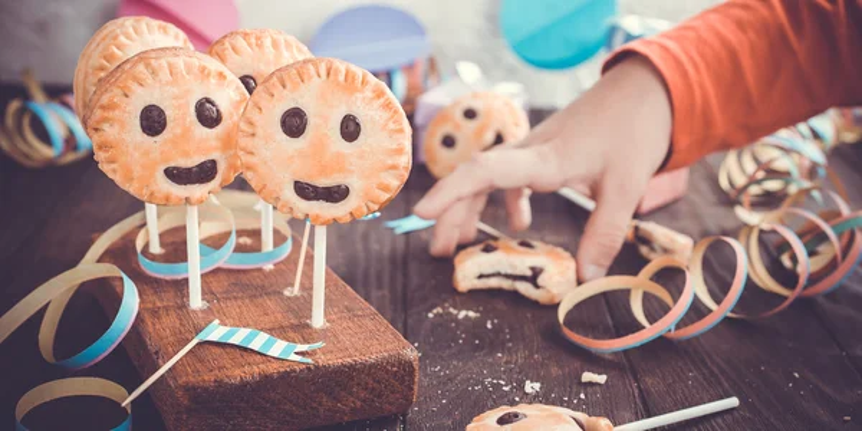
The image puts the cookie pop at 325,148 at a depth of 502mm.
Measured from the camera, pixel 177,331 is 527mm away.
When the broken cookie at 517,269 and the white lollipop stick at 319,277 are compared by camera distance, the farther is the broken cookie.
From where the picture was taken, pixel 29,125 is about 837mm away.
Seen from the camera, pixel 858,7 lies at a depth of 645mm.
Relative to the camera, pixel 107,135 sits at a depth of 497mm.
